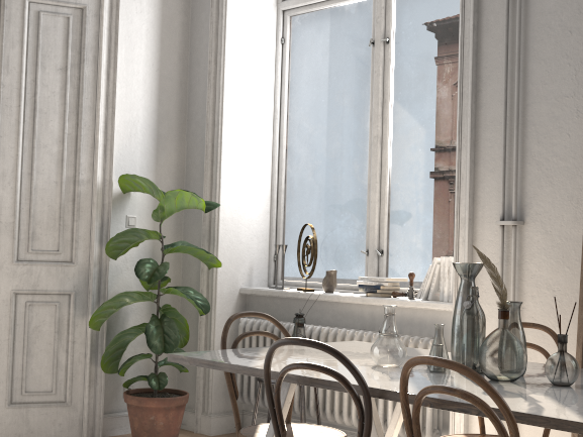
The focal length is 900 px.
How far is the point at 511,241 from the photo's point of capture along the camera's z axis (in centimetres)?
426

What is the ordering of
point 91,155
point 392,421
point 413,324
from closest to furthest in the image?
point 392,421
point 413,324
point 91,155

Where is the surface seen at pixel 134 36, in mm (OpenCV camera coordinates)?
(-1009, -1171, 5733)

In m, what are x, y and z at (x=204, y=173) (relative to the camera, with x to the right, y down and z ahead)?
(-0.57, -0.30, 5.82)

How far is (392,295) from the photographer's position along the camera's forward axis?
5122mm

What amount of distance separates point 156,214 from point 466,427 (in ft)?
7.27

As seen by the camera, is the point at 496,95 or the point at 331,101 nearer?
the point at 496,95

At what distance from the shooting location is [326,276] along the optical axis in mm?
5477

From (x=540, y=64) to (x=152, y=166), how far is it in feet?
8.66

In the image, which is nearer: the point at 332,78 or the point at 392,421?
the point at 392,421

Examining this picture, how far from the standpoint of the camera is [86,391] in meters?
5.45

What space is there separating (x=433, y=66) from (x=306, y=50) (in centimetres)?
105

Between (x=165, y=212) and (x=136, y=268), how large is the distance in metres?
0.43

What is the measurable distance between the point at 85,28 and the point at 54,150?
2.58 ft

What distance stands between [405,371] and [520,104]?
7.30ft

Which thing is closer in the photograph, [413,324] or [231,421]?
[413,324]

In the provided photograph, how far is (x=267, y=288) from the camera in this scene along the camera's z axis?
5.91 m

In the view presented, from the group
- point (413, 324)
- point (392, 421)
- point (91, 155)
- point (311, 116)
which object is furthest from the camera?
point (311, 116)

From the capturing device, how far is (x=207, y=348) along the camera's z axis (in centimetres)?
577

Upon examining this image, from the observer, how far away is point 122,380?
18.6ft

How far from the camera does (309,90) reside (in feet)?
19.6

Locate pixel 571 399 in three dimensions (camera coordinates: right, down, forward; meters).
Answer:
(0.81, 0.52, 2.63)

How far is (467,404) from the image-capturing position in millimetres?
2481
